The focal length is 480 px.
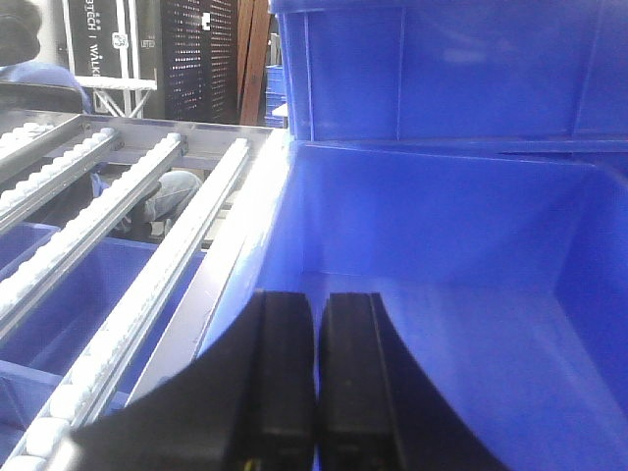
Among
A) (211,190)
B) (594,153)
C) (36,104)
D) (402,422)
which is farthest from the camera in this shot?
(36,104)

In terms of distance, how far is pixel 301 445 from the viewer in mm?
75

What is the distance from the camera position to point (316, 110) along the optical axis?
21.37 inches

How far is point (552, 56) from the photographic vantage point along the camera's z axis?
50.0 centimetres

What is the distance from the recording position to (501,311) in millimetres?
550

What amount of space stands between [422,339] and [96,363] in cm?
33.0

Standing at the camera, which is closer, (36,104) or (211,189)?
(211,189)

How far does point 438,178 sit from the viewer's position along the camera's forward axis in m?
0.543

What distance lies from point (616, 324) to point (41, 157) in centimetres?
97.5

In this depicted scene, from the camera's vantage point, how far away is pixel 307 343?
98 mm

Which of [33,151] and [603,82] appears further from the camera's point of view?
[33,151]

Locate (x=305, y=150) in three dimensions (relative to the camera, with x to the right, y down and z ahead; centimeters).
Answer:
(0.4, -7.0, 54.8)

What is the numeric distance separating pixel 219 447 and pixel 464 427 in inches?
1.46

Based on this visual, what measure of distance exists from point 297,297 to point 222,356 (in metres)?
0.030

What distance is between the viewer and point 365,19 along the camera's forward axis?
491mm

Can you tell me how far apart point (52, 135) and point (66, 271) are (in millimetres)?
453

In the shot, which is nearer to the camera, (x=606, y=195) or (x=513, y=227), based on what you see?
(x=606, y=195)

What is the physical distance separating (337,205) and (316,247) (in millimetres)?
63

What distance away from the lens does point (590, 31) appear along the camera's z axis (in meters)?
0.489

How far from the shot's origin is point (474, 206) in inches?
21.73

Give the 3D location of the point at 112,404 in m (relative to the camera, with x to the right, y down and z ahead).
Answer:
(-0.199, 0.202, 0.514)

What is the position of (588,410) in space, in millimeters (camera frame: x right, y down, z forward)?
(254, 176, 433)

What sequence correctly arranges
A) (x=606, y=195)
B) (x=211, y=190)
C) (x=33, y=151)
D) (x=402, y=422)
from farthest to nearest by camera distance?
(x=33, y=151) → (x=211, y=190) → (x=606, y=195) → (x=402, y=422)
